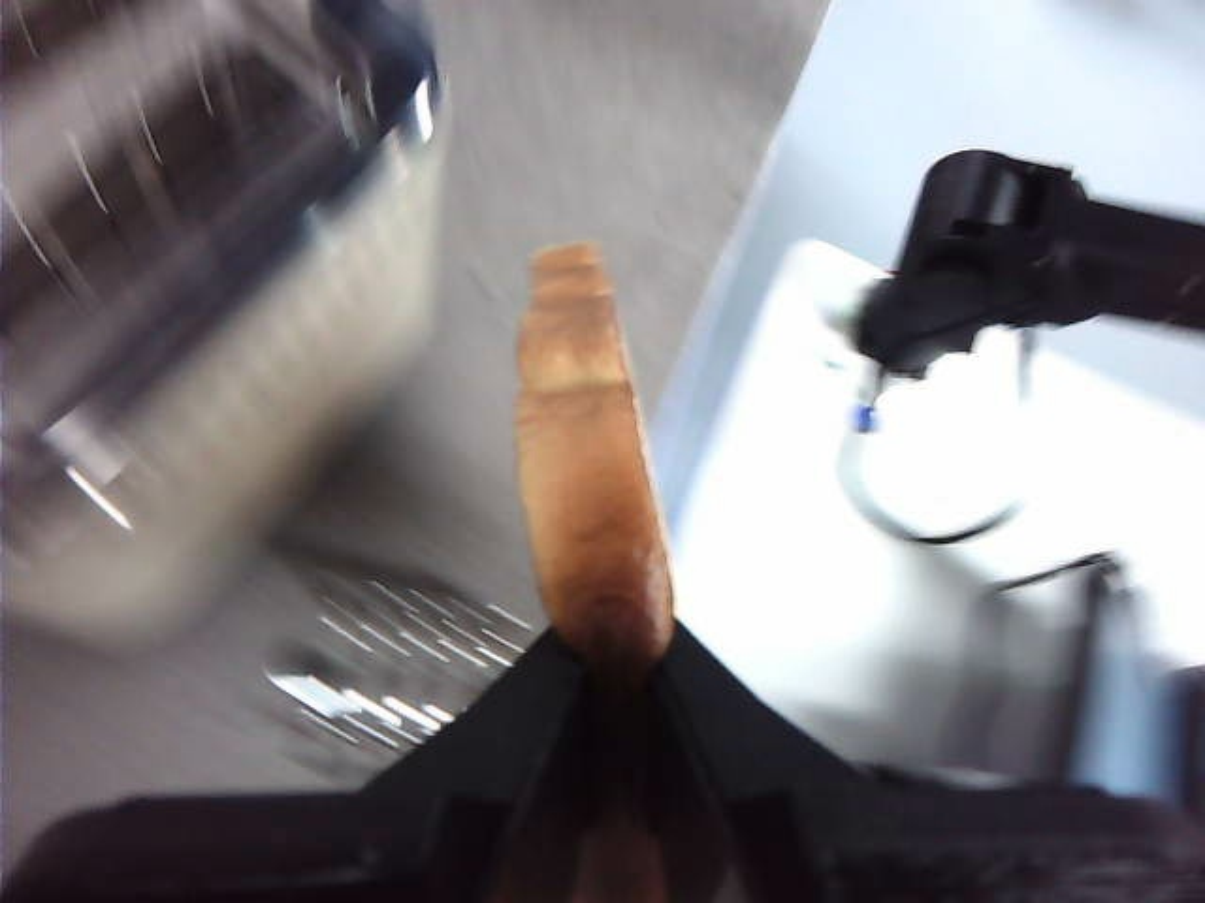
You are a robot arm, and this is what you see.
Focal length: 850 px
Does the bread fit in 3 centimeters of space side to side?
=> Yes
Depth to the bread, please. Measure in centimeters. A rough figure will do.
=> 10 centimeters
